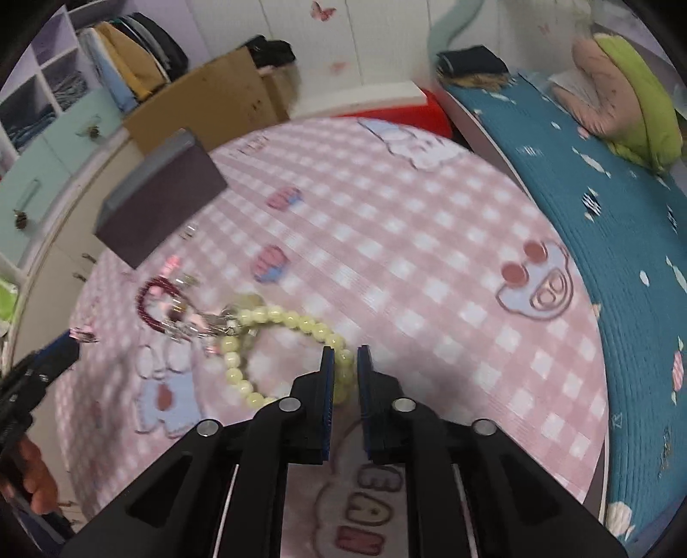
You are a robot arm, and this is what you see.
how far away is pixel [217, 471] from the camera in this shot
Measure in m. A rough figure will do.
It's about 0.05 meters away.
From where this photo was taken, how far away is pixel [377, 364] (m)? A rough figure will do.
Pixel [377, 364] sits about 0.13 meters away.
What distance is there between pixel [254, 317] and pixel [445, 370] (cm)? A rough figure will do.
Somewhere around 11 centimeters.
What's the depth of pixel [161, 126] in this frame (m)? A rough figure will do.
Estimated at 0.62 meters.
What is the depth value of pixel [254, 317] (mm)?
The camera is 150 millimeters from pixel [254, 317].
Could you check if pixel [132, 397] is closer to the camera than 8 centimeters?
No
